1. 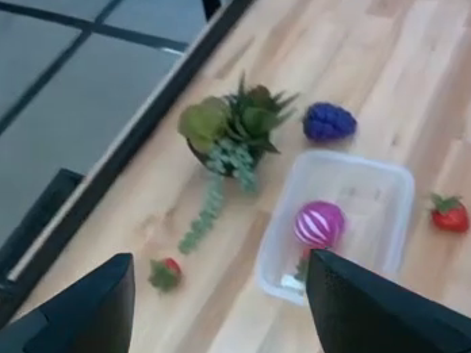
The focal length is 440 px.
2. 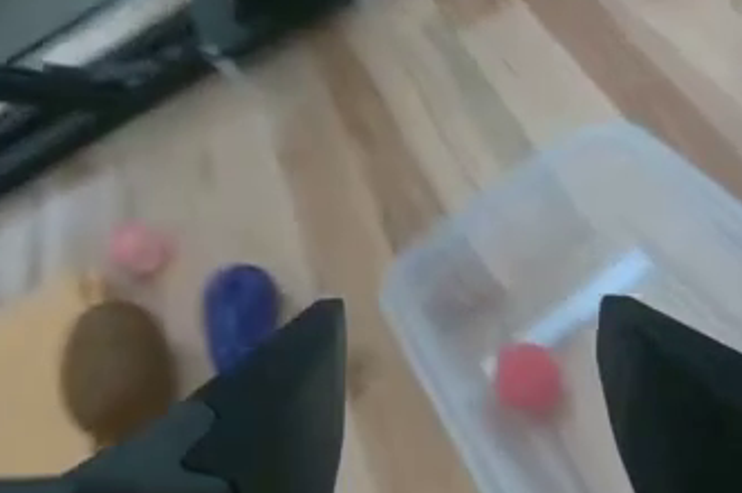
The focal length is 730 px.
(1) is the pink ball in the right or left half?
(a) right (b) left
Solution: b
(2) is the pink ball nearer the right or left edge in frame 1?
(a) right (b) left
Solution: a
